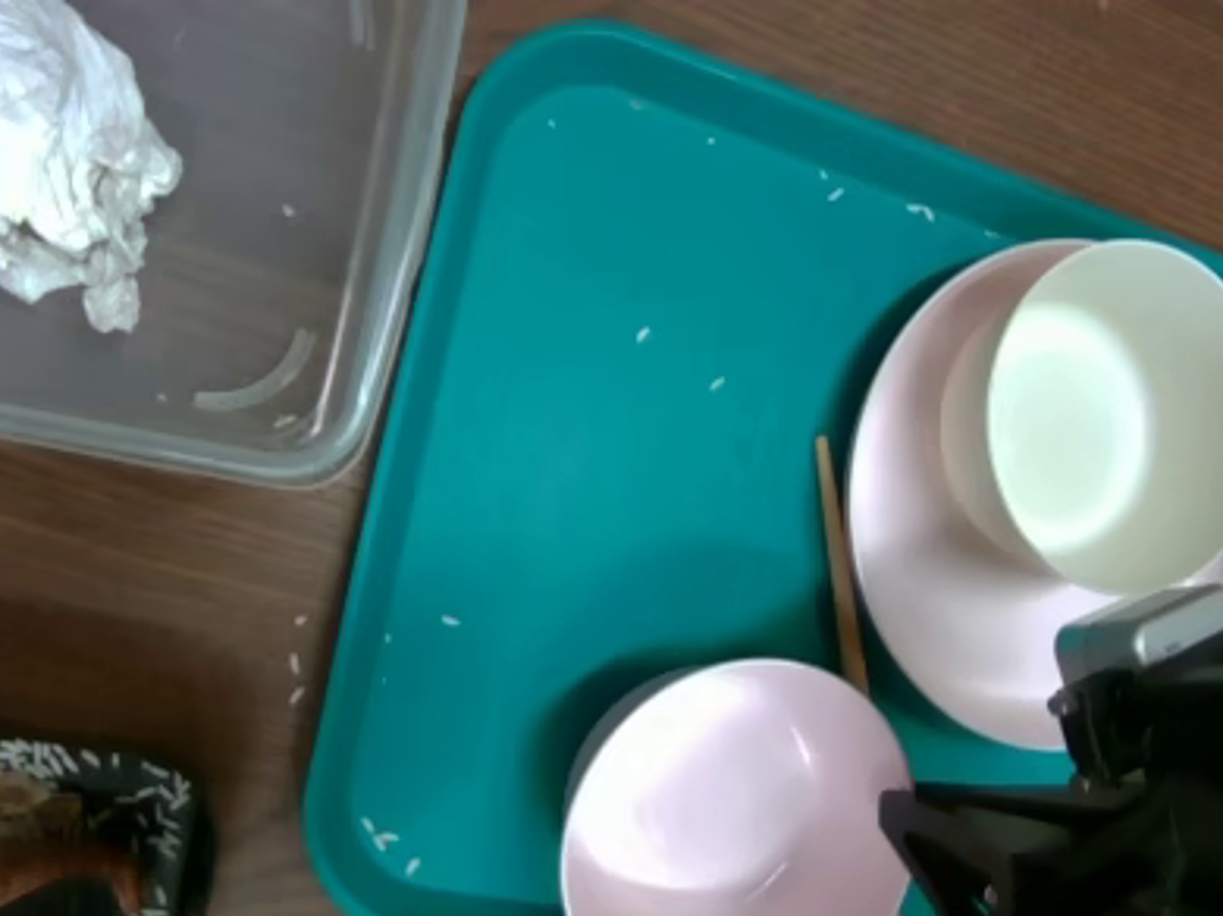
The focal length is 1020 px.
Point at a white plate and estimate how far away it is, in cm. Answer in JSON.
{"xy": [967, 610], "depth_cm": 38.0}
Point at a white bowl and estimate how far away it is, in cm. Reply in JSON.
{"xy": [729, 864], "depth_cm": 35.7}
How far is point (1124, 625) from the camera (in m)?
0.23
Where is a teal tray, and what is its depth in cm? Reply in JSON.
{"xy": [700, 233], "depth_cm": 34.8}
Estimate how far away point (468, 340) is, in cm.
32.9
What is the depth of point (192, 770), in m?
0.32
